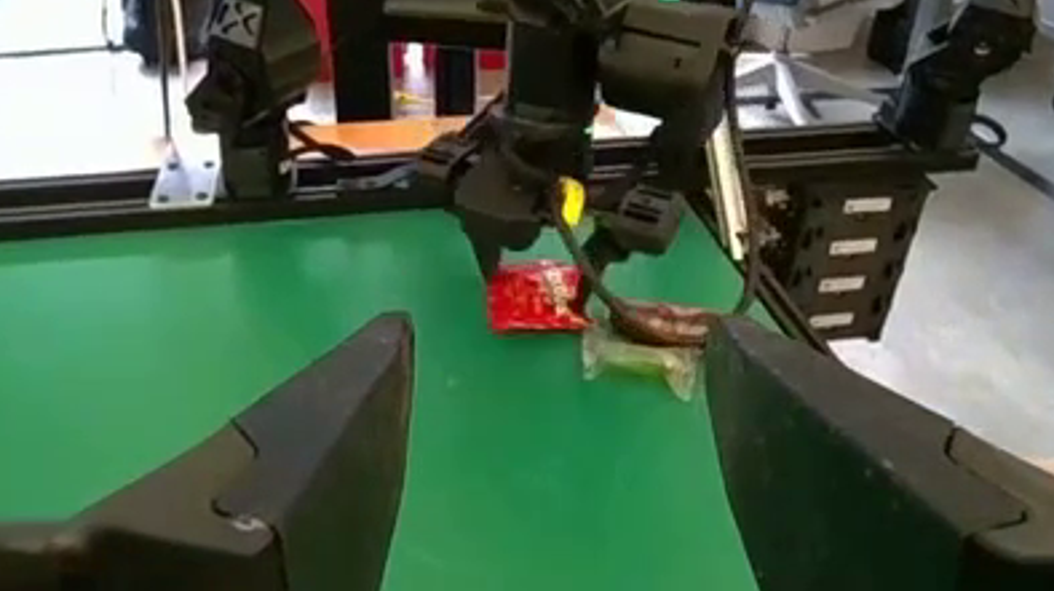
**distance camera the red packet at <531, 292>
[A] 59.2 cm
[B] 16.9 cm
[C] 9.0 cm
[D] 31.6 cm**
[A]

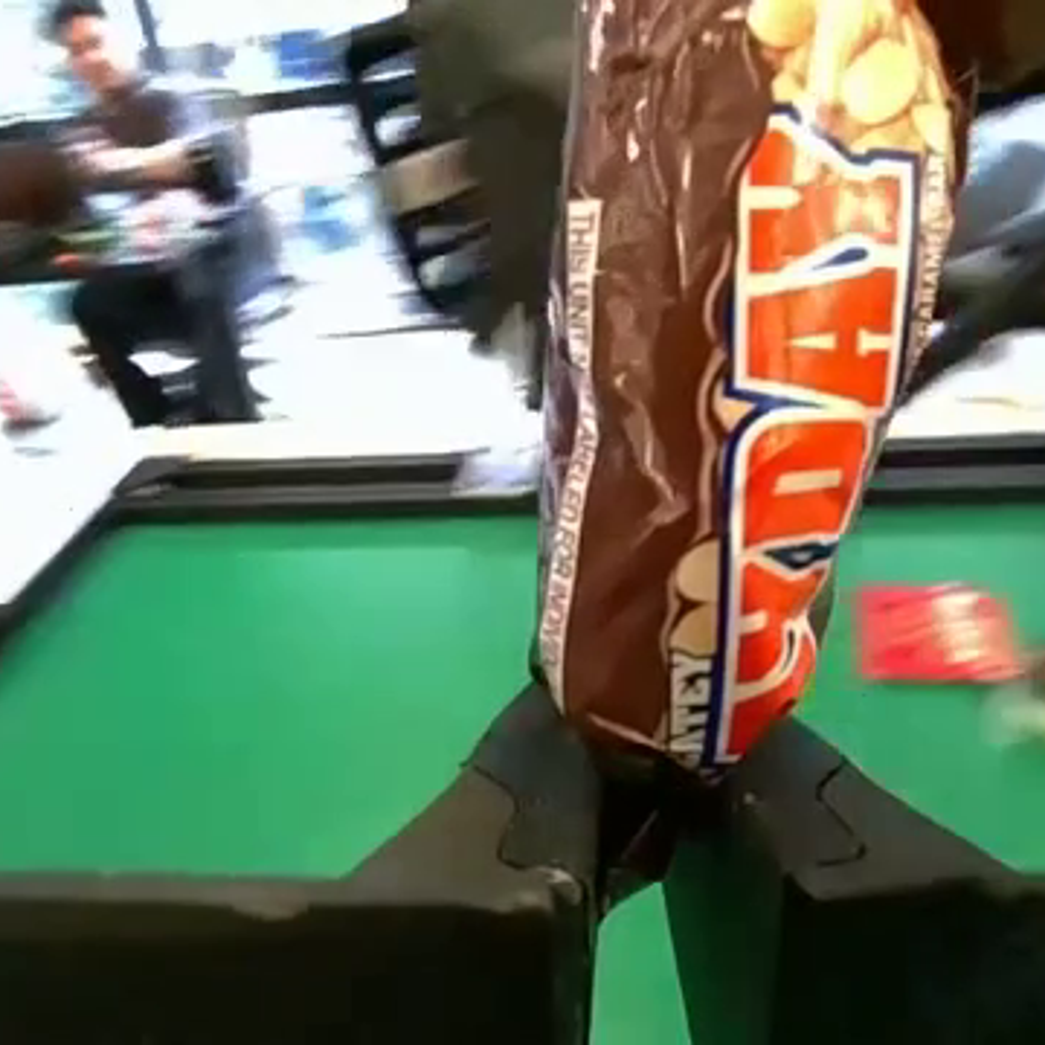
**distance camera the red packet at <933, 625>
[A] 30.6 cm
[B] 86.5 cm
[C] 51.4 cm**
[C]

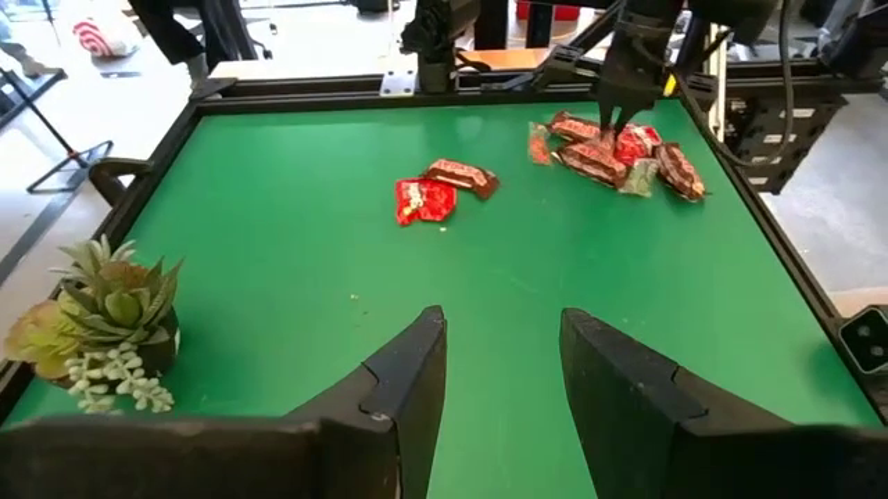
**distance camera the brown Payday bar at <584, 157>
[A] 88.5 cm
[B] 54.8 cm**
[B]

